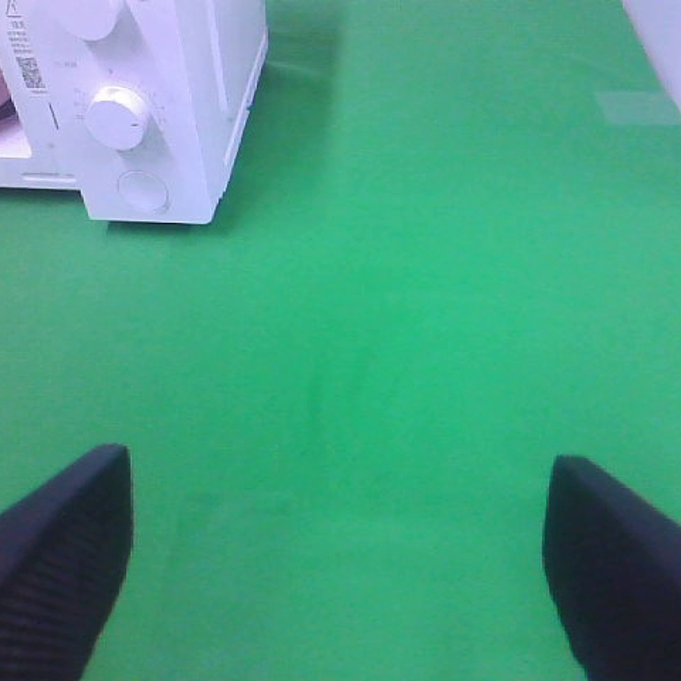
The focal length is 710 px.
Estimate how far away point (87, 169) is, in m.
0.487
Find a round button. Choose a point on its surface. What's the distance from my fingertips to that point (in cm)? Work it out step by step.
Where the fingertips would meet: at (348, 499), depth: about 12.0 cm
Round button: at (142, 190), depth: about 49.8 cm
Ahead = object depth - fingertip depth = 49.8 - 12.0 = 37.8 cm
Right of the fingertips: about -14.3 cm
Down from the fingertips: about -11.8 cm
Straight-line distance = sqrt(ahead^2 + right^2 + down^2) = sqrt(37.8^2 + (-14.3)^2 + (-11.8)^2) = 42.1 cm
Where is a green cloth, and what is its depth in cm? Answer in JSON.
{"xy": [467, 273], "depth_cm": 51.0}
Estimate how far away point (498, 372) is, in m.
0.448
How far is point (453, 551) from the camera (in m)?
0.369
